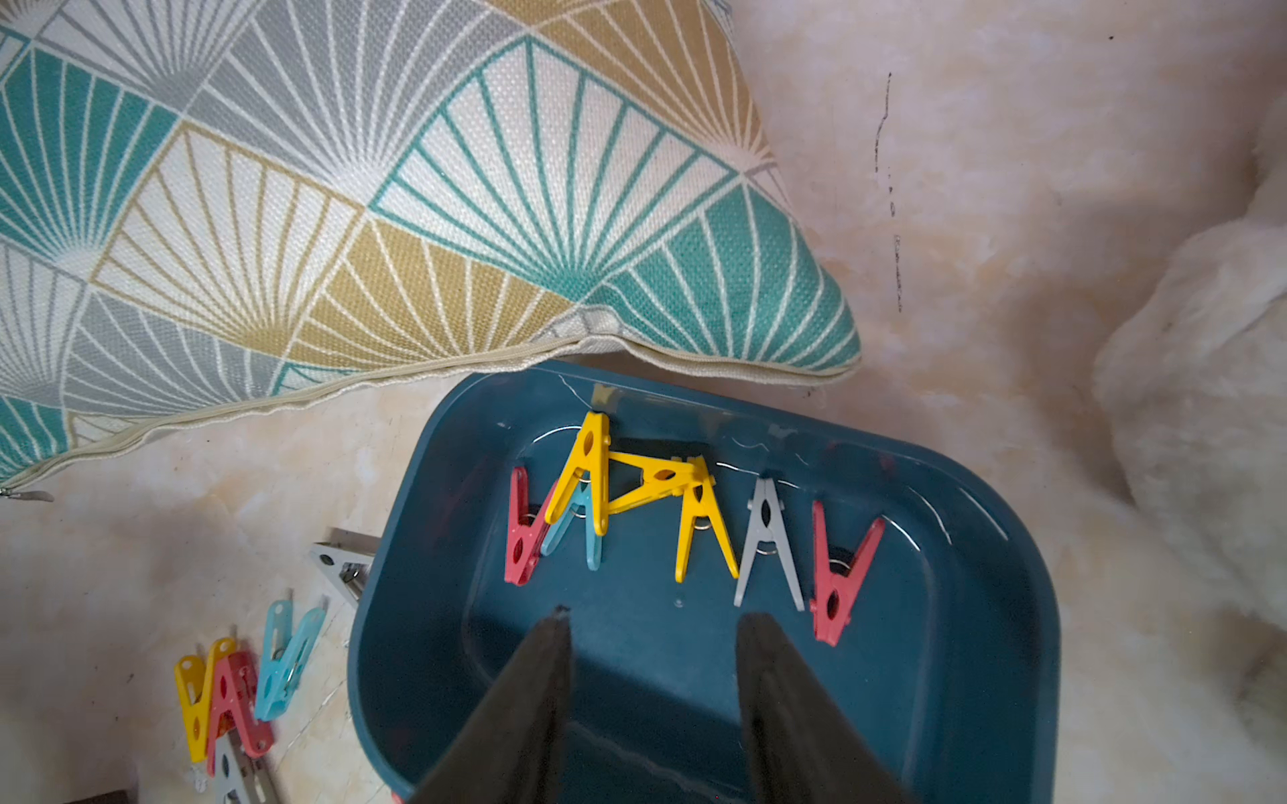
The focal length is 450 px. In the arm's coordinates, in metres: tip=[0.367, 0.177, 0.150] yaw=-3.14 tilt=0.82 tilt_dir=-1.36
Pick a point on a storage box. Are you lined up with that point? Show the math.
Storage box: at (975, 557)
Where the gripper would land if lowered straight down: (708, 603)
Error right in the image ≈ 0.104 m
Error up in the image ≈ 0.020 m
Image right, in the arm's axes = (cos(yaw), sin(yaw)) = (cos(-3.14), sin(-3.14)) = (-1.000, -0.002)
Image up, in the arm's axes = (-sin(yaw), cos(yaw)) = (0.002, -1.000)
Move = error right · image right + error up · image up = 0.104 · (-1.000, -0.002) + 0.020 · (0.002, -1.000) = (-0.104, -0.020) m
New position = tip + move = (0.367, 0.177) + (-0.104, -0.020) = (0.263, 0.157) m
Length of the move = √((-0.104)² + (-0.020)²) = 0.106 m
Lined up (within 0.02 m)? 0.106 ≥ 0.02, so no
